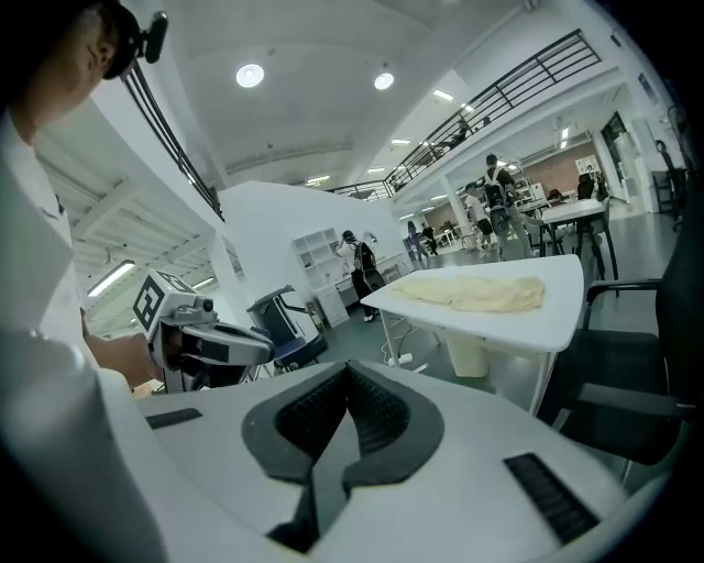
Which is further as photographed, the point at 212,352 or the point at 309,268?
the point at 309,268

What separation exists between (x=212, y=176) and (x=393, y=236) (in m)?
5.651

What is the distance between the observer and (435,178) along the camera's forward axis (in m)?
4.539

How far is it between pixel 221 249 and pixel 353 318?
2.639 m

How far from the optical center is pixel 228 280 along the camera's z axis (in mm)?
2220

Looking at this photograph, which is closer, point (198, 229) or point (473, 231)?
point (198, 229)

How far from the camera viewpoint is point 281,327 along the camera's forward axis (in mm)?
2058

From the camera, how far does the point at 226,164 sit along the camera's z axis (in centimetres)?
454.5

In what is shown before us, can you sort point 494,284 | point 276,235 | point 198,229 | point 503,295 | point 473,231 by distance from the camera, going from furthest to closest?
1. point 473,231
2. point 276,235
3. point 198,229
4. point 494,284
5. point 503,295

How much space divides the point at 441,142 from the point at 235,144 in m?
6.685

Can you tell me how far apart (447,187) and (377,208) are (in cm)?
232.9

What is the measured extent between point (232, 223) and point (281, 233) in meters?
1.108

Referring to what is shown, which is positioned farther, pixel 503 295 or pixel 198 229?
pixel 198 229

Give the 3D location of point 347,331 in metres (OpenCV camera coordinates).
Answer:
(-0.030, 0.896, 2.724)

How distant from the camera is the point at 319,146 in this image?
5.876 meters

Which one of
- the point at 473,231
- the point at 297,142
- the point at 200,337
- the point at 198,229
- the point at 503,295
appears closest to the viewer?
the point at 200,337

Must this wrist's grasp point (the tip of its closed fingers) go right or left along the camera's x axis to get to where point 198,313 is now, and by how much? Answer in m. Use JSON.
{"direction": "left", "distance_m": 0.185}

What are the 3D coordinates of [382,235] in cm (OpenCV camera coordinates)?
(90.2, -115.1, 437.0)

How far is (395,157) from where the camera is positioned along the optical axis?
802.7 cm

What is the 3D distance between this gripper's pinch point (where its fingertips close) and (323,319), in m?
3.258

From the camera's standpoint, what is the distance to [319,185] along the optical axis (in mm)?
8132

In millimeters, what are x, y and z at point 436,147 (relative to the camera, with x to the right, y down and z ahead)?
(2844, -4256, 4230)

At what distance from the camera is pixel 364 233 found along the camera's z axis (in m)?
4.102

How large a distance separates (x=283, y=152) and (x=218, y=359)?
7.704 metres

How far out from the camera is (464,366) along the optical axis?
925 mm

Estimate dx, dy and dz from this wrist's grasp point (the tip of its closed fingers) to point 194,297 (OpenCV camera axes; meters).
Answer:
(-0.205, -0.027, 0.072)

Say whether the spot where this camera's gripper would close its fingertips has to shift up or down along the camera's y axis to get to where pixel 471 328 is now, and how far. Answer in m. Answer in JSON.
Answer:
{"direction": "down", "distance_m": 0.097}
